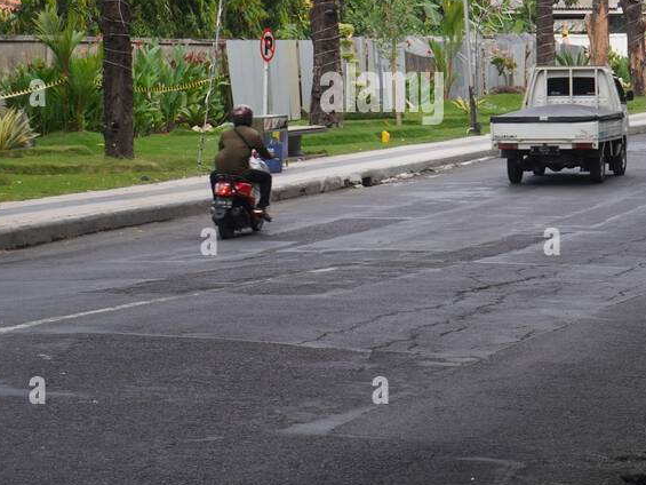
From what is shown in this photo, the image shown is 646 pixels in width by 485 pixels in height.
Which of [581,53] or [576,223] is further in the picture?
[581,53]

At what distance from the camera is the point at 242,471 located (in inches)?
328

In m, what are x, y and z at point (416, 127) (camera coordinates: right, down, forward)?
(2.70, -3.31, 46.54)

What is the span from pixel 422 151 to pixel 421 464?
2857cm

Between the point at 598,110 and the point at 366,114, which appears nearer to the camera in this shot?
the point at 598,110

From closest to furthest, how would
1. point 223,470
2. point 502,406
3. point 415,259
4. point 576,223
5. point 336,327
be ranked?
point 223,470
point 502,406
point 336,327
point 415,259
point 576,223

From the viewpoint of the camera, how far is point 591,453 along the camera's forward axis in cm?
910

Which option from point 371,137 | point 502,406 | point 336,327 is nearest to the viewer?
point 502,406

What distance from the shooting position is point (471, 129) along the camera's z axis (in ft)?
149

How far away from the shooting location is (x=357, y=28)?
57582mm

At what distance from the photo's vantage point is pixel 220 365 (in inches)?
452

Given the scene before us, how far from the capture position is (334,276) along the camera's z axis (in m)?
17.1

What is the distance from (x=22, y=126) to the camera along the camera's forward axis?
33414mm

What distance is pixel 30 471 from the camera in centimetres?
823

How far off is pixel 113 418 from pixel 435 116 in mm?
41042

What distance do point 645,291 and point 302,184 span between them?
13511 millimetres

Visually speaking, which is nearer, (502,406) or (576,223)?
(502,406)

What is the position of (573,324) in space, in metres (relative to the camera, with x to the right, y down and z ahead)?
(2.16, 0.70, 13.94)

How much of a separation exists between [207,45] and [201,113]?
11.9ft

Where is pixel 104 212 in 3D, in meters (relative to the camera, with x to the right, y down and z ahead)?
(-3.17, -0.44, 23.66)

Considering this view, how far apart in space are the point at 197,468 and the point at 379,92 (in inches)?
1730

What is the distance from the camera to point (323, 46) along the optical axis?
42735 millimetres

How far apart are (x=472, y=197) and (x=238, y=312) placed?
13622 millimetres
